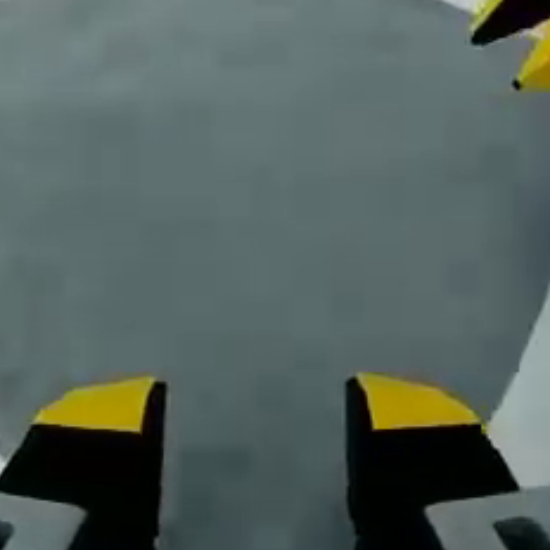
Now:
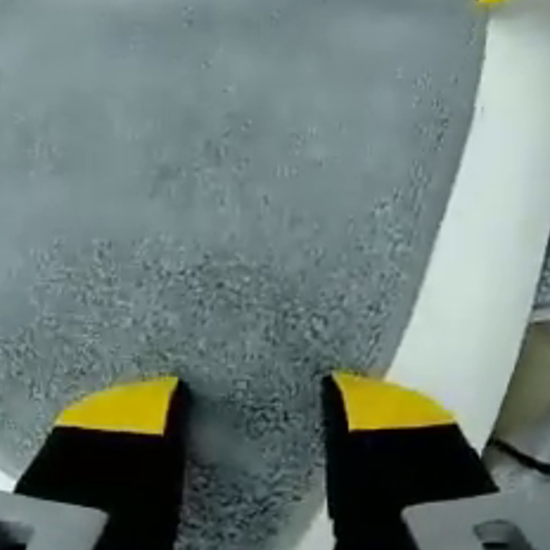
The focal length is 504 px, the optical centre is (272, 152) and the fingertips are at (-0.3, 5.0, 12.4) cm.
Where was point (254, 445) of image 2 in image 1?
[312, 533]
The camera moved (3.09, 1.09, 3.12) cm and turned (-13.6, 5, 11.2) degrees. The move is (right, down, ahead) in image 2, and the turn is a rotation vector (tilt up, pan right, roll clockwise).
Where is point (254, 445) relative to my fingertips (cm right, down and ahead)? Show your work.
Match in image 1: (312, 533)
Lens distortion: too large to triangulate
Depth ≈ 11.4 cm
Right of the camera ≈ -0.5 cm
Down from the camera ≈ 7.6 cm
From the fingertips = (right, down, depth) − fingertips = (-0.5, 7.6, 11.4) − (-0.3, 5.0, 12.4) = (-0.2, 2.6, -1.0) cm
Would closing now pinch that exact spot? no
